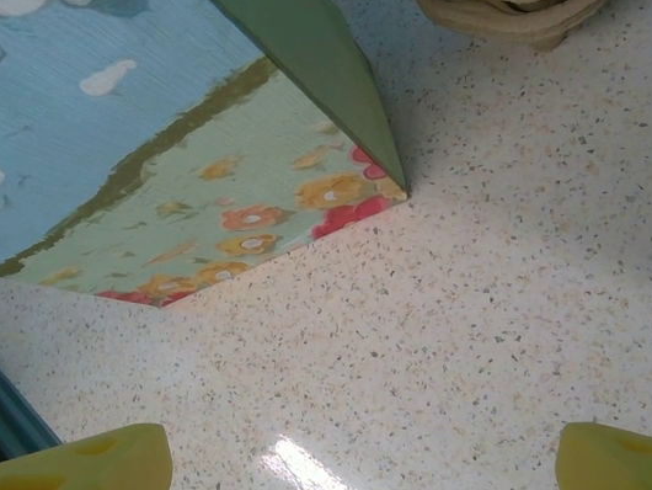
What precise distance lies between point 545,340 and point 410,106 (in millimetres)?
164

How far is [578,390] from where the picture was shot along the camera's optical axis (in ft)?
0.717

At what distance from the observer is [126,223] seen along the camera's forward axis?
0.246m

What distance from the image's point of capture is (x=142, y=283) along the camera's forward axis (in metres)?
0.320

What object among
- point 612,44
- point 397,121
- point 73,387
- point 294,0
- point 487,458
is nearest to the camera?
point 294,0

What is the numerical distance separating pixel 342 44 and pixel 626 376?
0.217 meters

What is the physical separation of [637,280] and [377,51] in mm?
217

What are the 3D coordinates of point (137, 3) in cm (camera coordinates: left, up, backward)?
(5.2, 6.7, -13.8)

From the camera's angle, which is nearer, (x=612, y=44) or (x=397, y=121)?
(x=612, y=44)

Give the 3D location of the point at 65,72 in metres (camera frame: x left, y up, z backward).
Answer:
(0.079, 0.052, -0.153)

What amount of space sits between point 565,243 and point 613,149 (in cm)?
5.4

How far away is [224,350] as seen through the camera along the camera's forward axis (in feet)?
1.083

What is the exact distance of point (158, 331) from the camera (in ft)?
1.200

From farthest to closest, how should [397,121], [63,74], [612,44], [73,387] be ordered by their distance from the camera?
1. [73,387]
2. [397,121]
3. [612,44]
4. [63,74]

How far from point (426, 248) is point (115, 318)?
10.32 inches

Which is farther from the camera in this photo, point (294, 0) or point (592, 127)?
point (592, 127)

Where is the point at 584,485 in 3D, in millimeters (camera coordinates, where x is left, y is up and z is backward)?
(-45, -42, -79)

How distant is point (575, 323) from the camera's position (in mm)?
227

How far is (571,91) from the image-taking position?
0.257 m

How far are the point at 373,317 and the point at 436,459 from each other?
8.5 centimetres

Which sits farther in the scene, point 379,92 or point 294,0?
point 379,92

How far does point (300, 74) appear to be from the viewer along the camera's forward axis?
0.609 feet

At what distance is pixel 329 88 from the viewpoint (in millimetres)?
211
